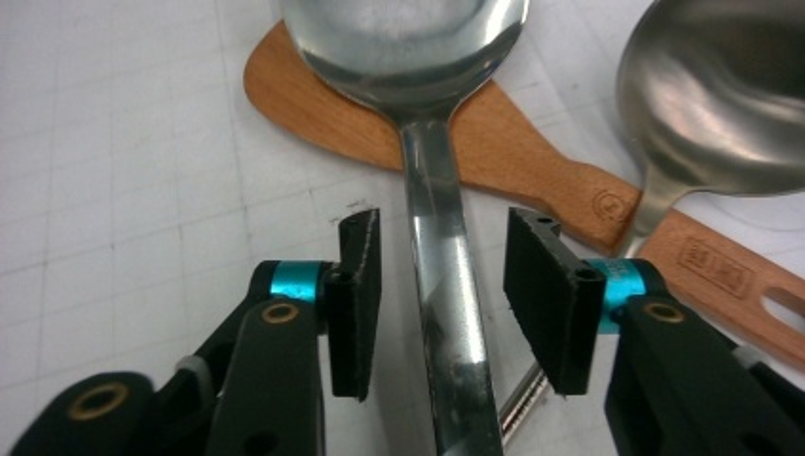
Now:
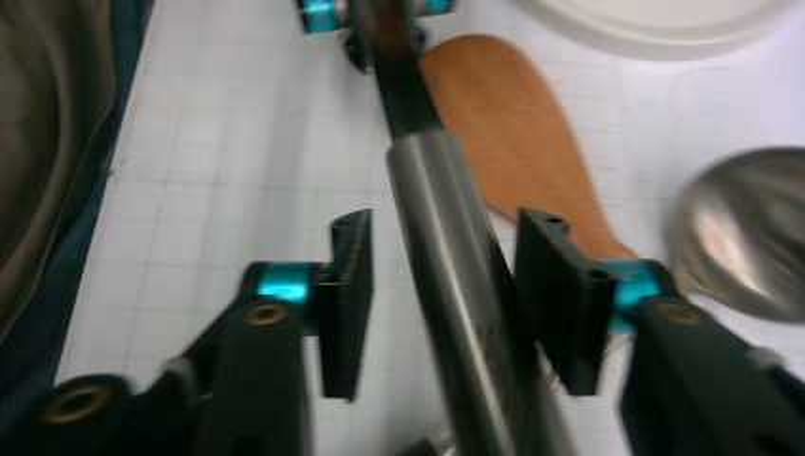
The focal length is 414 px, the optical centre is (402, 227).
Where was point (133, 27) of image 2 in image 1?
out of view
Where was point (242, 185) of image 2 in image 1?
[78, 249]
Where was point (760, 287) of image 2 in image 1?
[761, 151]
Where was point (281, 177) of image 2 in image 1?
[128, 223]
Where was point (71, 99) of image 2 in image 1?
out of view
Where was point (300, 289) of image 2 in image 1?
on the gripper
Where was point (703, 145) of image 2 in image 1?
[626, 28]
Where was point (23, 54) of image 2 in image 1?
out of view
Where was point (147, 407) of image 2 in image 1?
on the gripper
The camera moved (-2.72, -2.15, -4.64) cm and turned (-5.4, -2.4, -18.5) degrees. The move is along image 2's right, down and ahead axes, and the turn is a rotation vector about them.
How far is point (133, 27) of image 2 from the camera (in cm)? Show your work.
Same point in image 1: out of view, so can't triangulate
Depth by eye ≈ 28.4 cm
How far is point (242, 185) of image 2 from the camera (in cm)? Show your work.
Same point in image 1: (78, 249)
Lens distortion: small
Corrected for the turn = (78, 249) rotated by (5.4, 2.4, 18.5) degrees = (117, 111)
Parallax in x = 117 − 242 = -125 px
Pixels from centre = 117 − 402 = -285 px
Depth = (focal length × move right − pixels from centre × move ahead) ÷ parallax = (414 × (-2.72) − (-285) × (-4.64)) ÷ (-125) = (-1126.08 − 1322.4) ÷ (-125) = -2448.48 ÷ (-125) = 19.6 cm
